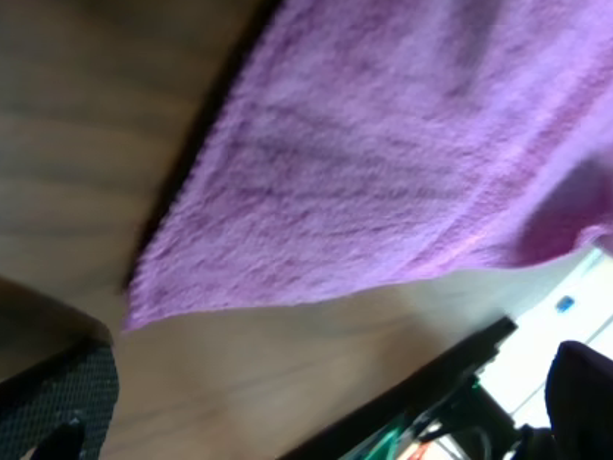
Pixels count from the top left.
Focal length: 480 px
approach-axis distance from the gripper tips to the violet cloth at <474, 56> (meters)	0.044
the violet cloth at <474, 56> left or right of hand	right
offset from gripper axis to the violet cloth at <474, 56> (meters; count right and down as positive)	(0.036, -0.052)
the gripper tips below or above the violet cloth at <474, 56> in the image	below
